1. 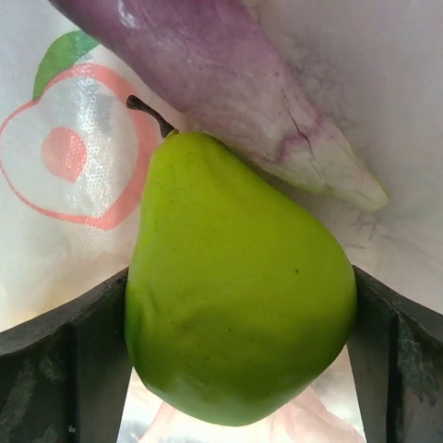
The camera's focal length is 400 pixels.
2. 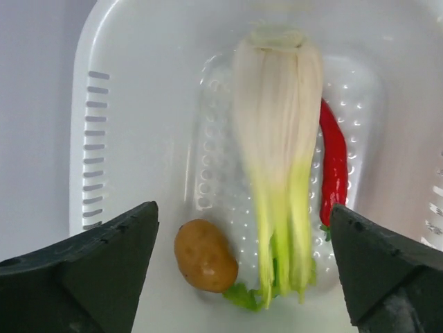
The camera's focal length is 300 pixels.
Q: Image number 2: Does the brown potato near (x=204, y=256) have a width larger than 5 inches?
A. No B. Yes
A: A
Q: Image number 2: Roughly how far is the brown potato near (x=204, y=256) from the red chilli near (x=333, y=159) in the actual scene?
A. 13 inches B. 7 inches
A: B
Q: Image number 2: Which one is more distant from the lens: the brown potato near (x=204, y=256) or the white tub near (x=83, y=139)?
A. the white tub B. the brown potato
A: B
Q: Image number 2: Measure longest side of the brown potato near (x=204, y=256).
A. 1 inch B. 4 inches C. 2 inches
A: B
